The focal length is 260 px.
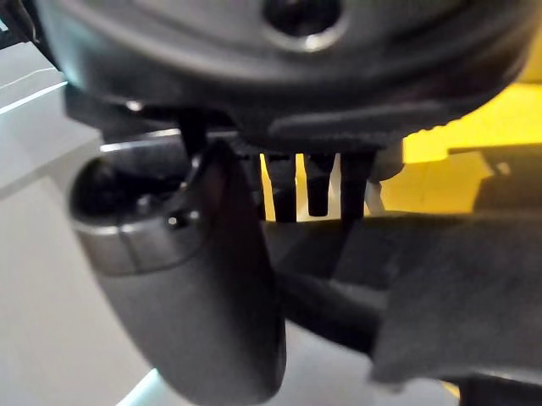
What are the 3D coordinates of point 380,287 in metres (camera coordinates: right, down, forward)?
(0.036, 0.027, 0.088)

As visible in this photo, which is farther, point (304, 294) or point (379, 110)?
point (304, 294)

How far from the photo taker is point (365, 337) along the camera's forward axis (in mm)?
89

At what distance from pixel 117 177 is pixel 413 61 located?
0.065 metres

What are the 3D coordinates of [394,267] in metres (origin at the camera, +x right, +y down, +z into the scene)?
(0.041, 0.021, 0.090)

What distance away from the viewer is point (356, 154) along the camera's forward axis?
0.108 meters

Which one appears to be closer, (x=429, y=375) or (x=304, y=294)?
(x=429, y=375)

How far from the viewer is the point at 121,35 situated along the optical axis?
0.140 feet

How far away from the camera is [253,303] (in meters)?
0.073

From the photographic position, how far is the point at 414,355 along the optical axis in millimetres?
72

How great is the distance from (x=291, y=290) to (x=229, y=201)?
5.3 cm

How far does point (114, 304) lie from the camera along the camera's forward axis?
0.062 meters

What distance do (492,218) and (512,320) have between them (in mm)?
33

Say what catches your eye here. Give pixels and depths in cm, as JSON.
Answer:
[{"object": "housing", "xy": [457, 288], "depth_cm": 7.9}]

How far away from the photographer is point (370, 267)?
0.093m

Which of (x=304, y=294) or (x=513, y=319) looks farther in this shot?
(x=304, y=294)

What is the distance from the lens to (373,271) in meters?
0.092
